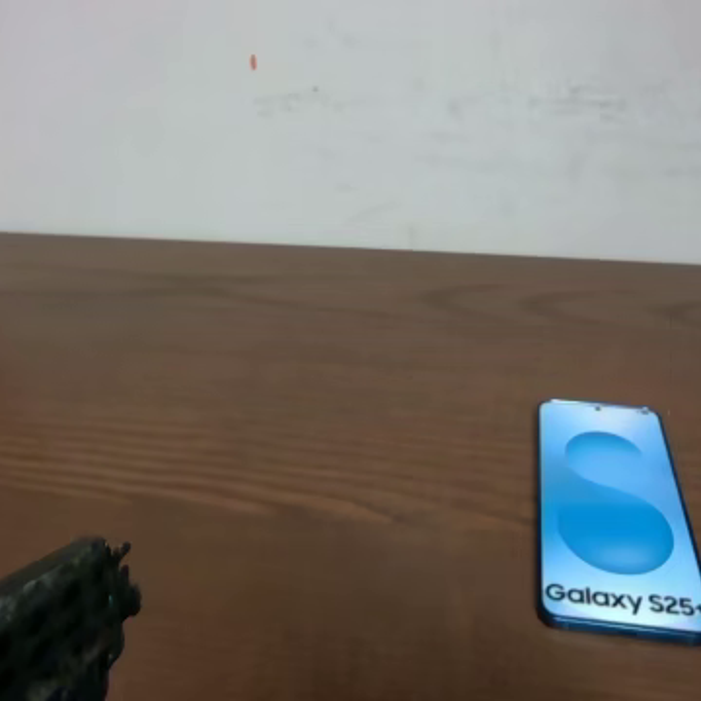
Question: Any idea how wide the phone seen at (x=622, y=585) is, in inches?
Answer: 3 in

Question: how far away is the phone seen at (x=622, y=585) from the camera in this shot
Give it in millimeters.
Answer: 278 mm

